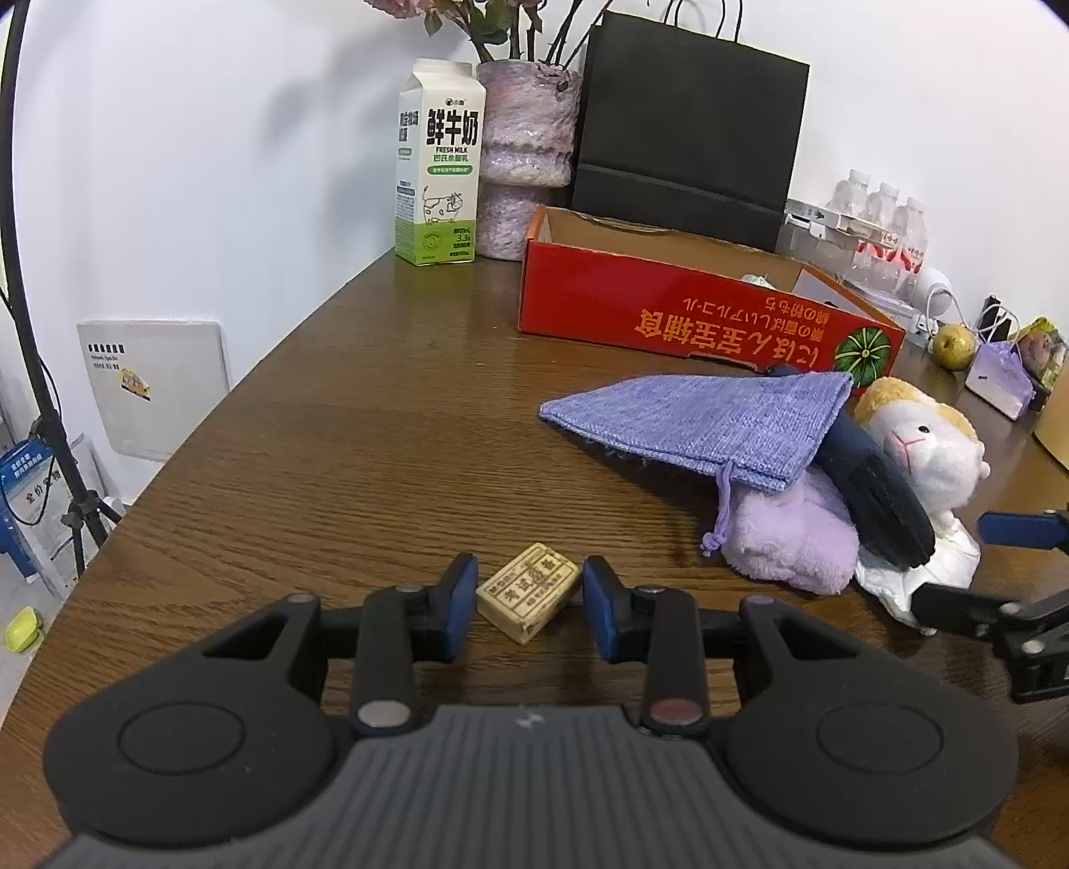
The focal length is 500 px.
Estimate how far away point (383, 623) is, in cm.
8.6
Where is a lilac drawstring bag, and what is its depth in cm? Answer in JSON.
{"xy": [759, 432], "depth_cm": 19.3}
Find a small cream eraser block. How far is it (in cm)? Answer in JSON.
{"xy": [532, 586], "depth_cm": 15.2}
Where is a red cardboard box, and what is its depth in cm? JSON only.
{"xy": [606, 282], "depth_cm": 33.6}
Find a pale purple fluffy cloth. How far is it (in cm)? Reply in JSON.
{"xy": [796, 535], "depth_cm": 16.8}
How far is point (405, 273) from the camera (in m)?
0.476
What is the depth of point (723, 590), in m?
0.180
